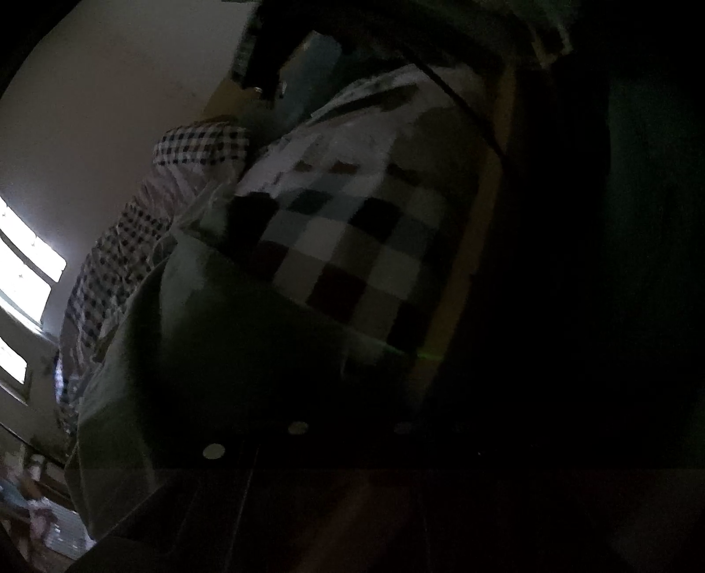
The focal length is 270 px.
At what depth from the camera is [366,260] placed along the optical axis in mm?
132

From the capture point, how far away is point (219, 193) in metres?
0.53

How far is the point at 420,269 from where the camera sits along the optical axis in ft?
0.43

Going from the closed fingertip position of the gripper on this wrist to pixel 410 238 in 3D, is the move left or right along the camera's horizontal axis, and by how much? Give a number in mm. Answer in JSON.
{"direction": "right", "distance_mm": 34}

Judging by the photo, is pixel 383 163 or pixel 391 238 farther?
pixel 383 163

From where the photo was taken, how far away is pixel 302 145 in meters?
0.26

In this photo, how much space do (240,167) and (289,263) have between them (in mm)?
735

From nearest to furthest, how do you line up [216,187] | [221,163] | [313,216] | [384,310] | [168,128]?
[384,310] < [313,216] < [216,187] < [221,163] < [168,128]

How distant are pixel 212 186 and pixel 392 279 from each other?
0.65m

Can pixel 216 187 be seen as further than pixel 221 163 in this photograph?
No

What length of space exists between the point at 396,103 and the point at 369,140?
3.27 inches

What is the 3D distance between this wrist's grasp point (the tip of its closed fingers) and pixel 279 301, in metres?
0.05

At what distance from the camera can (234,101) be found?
36.91 inches

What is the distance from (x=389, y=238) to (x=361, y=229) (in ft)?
0.05

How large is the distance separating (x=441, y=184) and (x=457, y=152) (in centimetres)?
4.1

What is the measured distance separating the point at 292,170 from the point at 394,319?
0.571 feet

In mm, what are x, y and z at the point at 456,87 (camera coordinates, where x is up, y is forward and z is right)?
(228, 196, 115)

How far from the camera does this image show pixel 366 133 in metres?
0.19

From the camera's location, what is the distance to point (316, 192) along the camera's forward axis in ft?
0.55

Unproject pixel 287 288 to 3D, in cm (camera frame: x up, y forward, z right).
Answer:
(0.9, 13.5, -3.0)

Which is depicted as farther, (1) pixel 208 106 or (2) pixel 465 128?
(1) pixel 208 106

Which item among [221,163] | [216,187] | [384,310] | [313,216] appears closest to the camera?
[384,310]

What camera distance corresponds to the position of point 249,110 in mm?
764

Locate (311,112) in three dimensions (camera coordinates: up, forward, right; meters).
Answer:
(0.472, 0.535, -0.085)

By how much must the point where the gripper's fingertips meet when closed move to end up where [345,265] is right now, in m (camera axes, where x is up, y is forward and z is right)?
(0.055, 0.001, 0.000)

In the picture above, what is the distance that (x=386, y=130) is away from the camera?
0.597 ft
